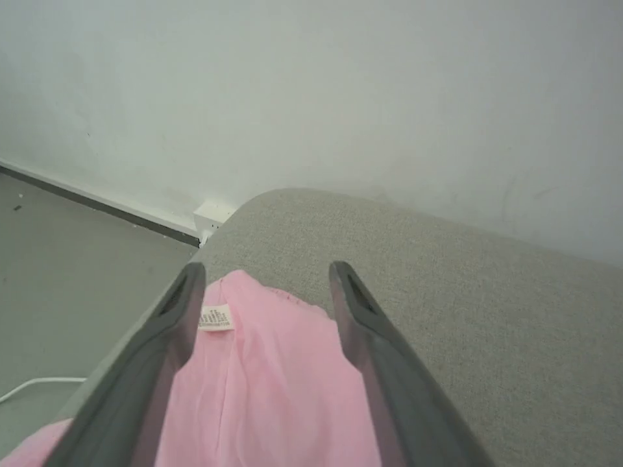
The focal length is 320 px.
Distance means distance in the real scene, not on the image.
distance between point <206, 183> and point <586, 82>: 61.9 cm
farther item, point <205, 194> vs point <586, 82>: point <205, 194>
depth reading for point <583, 194>: 40.0 cm
point <577, 250> range from camera: 44.5 cm
